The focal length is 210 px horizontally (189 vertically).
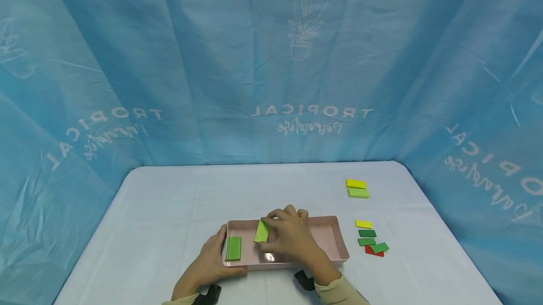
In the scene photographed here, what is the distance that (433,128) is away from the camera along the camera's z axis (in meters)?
0.652

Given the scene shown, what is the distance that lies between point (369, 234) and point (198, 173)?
22.61 inches

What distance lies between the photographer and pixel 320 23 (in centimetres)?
48.5

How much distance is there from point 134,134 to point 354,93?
2.213ft

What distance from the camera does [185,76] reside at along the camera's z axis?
526 millimetres

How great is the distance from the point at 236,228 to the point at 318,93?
488 millimetres

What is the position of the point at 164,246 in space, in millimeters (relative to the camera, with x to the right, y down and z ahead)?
(-284, 275, 548)

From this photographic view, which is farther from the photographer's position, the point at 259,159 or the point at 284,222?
the point at 259,159

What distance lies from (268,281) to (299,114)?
51.5cm

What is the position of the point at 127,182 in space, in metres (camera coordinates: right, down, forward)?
(-0.475, 0.112, 0.684)

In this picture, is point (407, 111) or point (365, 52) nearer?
point (365, 52)

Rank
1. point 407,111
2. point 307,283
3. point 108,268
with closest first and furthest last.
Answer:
1. point 307,283
2. point 108,268
3. point 407,111

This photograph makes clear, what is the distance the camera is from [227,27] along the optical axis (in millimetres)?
456

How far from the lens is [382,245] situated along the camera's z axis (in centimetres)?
55.5

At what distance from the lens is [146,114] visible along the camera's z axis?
0.586 metres

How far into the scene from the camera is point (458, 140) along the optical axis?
1.849 ft

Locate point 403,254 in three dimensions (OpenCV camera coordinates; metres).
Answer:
(0.342, 0.294, 0.542)

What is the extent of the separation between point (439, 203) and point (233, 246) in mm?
643

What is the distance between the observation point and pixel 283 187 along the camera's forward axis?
0.687m

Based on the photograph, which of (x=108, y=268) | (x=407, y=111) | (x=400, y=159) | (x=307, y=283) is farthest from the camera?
(x=400, y=159)

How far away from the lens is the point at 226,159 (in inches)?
29.46

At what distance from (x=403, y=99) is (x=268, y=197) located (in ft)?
1.707

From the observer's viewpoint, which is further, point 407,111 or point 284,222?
point 407,111
